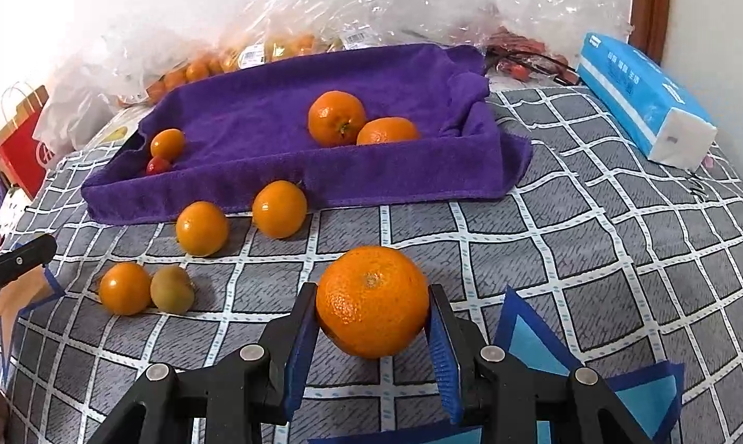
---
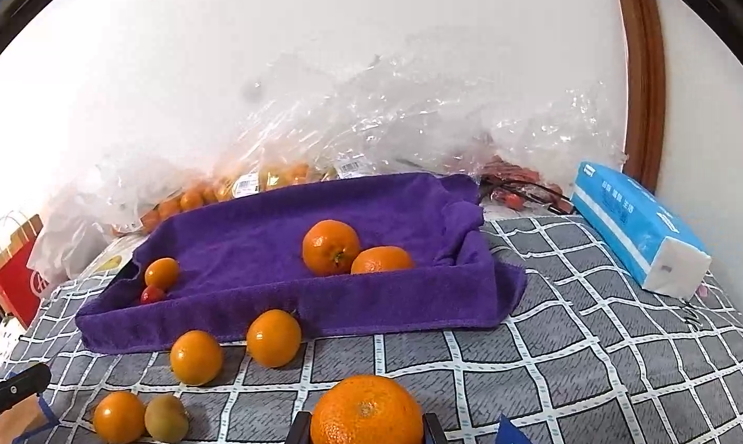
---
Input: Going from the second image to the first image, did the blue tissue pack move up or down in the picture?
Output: Up
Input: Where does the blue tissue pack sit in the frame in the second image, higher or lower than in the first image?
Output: Lower
